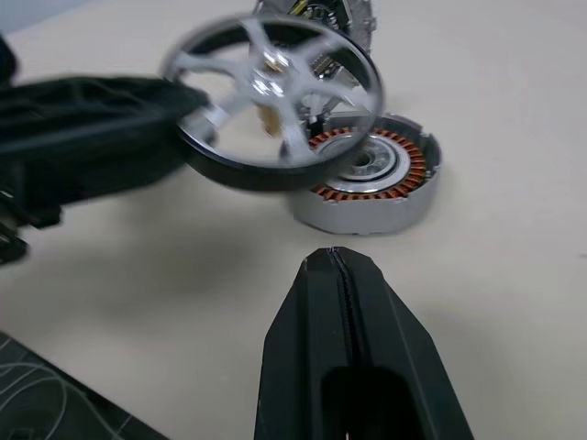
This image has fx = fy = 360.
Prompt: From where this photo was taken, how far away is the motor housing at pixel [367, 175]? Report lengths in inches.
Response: about 7.7 inches

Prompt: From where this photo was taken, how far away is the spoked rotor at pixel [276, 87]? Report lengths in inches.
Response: about 4.9 inches

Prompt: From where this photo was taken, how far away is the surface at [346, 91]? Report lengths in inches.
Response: about 5.1 inches

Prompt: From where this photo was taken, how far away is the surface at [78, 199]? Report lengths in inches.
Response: about 4.6 inches

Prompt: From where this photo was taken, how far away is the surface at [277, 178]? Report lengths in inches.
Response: about 4.4 inches

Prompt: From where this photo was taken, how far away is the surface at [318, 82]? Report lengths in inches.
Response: about 5.0 inches

